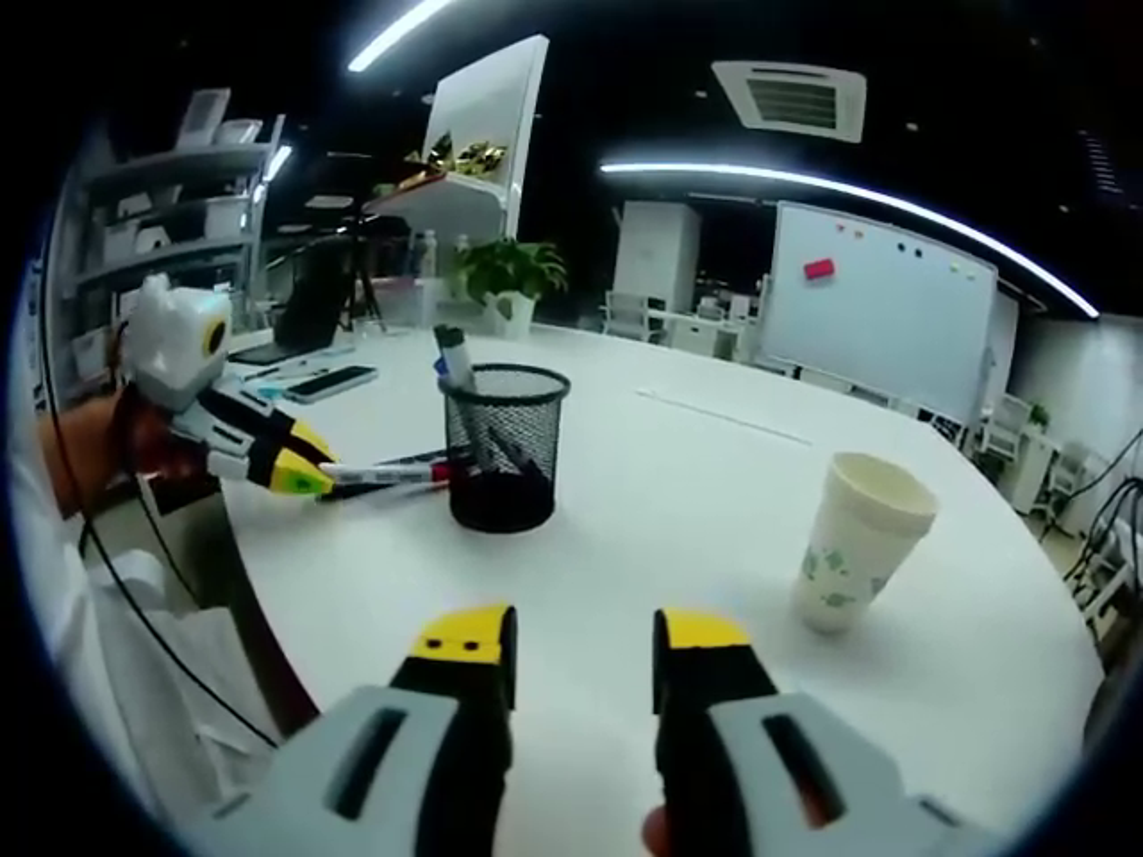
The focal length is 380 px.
- Is the pen holder at (502, 424) more than 1.7 inches wide, edge to edge? Answer yes or no.
- Yes
